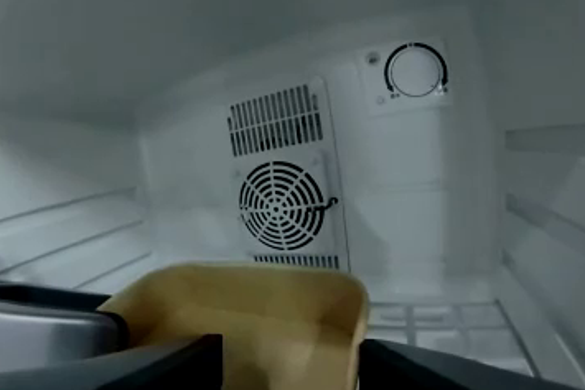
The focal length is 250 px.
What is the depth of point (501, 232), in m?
0.141
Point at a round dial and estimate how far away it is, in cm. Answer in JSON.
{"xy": [414, 68], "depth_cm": 15.2}
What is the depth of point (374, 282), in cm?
20.9
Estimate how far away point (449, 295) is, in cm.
18.1
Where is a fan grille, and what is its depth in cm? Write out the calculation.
Location: (285, 199)
Edges: (249, 173), (313, 237)
Size in the image = sqrt((313 - 249)**2 + (237 - 173)**2) = 91 px
Real size ~ 7.9 cm
Distance from the camera = focal length * real size / size in the image = 250 * 7.9 / 91 = 21.7 cm
